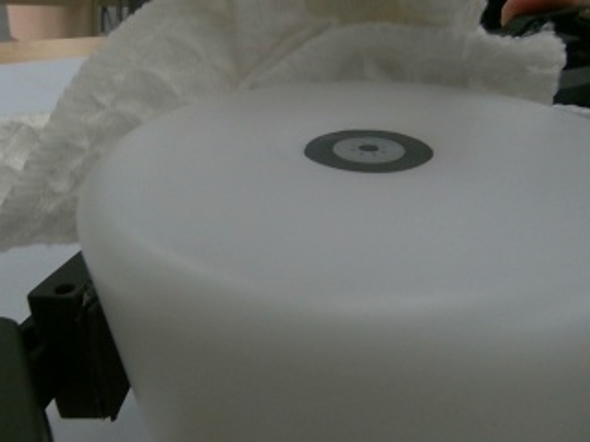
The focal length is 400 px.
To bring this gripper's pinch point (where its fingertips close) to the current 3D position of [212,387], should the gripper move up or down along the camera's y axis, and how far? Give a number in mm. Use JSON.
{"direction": "down", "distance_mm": 21}

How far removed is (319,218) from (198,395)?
1.24 inches

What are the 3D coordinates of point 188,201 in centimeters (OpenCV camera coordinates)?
(-1.6, -0.3, 6.2)

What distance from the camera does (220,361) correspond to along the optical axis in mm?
53

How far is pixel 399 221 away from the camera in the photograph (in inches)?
2.18

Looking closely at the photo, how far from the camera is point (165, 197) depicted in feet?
0.206

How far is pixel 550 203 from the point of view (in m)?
0.057

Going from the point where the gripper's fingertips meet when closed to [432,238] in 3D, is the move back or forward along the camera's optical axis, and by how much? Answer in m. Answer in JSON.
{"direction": "back", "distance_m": 0.059}

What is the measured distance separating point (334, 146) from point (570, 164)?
0.040 meters

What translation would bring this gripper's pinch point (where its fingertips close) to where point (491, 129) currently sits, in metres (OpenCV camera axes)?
(0.025, -0.020, -0.035)

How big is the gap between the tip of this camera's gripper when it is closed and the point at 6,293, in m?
0.180

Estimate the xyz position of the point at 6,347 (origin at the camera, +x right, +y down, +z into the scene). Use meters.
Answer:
(-0.050, 0.022, 0.070)

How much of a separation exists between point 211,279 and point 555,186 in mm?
53

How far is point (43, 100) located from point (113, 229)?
1.175ft

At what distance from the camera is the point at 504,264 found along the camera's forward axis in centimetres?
4.9

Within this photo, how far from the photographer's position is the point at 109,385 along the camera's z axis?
0.276ft

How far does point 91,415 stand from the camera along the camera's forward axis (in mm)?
84

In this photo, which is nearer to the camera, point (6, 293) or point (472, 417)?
point (472, 417)

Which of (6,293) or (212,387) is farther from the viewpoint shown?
(6,293)

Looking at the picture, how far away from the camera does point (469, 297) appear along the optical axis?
4.6 centimetres

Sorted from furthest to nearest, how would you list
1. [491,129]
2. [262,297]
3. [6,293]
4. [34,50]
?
[34,50], [6,293], [491,129], [262,297]

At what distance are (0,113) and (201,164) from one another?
32.9 centimetres

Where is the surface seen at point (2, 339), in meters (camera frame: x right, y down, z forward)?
(-0.052, 0.021, 0.071)

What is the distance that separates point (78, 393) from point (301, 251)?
2.47 inches

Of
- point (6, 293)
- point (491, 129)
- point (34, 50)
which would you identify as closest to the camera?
point (491, 129)

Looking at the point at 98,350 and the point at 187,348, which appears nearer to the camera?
the point at 187,348

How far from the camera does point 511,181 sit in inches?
2.42
